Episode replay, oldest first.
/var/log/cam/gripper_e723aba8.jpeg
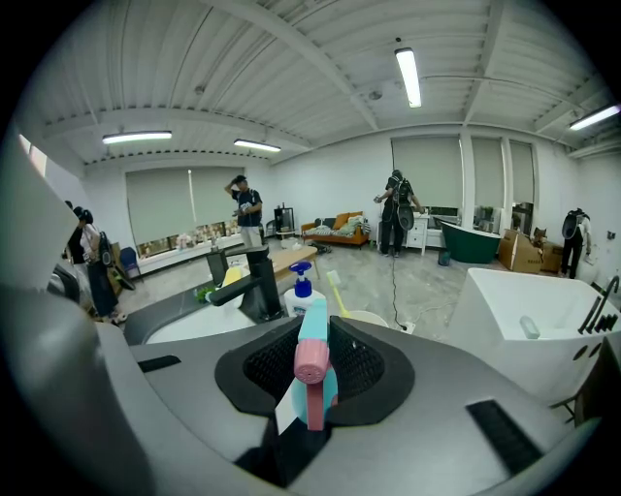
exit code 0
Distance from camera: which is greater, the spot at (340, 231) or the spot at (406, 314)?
the spot at (340, 231)
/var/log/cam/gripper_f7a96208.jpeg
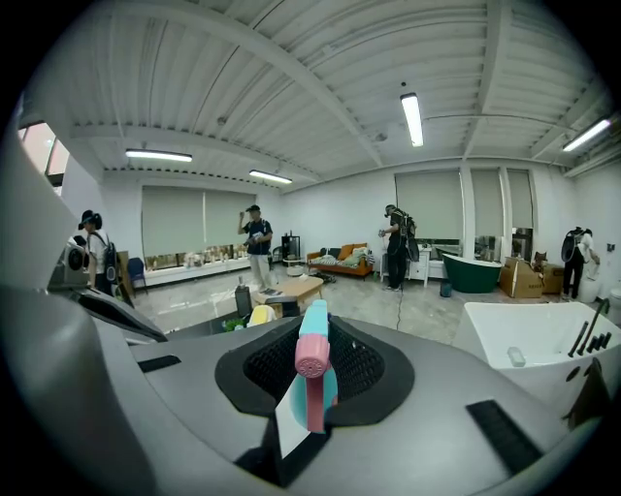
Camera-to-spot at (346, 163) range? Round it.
approx. 3.4 m
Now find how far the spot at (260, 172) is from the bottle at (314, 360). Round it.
approx. 3.5 m
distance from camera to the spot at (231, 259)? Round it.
approx. 4.2 m
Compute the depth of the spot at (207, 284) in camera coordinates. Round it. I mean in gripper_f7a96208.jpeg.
approx. 3.1 m
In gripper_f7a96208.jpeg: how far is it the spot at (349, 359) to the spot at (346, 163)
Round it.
approx. 4.0 m
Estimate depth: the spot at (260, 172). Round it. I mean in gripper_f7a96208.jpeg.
approx. 2.9 m
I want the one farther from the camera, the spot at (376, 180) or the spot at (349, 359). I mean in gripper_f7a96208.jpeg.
the spot at (376, 180)
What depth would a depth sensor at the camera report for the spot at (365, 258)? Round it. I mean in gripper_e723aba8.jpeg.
approx. 2.7 m
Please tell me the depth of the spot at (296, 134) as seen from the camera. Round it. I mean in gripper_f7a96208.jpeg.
approx. 2.2 m
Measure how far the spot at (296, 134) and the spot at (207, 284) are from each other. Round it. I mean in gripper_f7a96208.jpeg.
approx. 3.9 m
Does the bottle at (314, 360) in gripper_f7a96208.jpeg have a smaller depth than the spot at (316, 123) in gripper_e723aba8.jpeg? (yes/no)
yes
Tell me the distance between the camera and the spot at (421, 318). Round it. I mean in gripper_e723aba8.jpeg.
approx. 1.1 m
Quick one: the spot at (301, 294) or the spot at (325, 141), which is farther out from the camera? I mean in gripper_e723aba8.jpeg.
the spot at (325, 141)
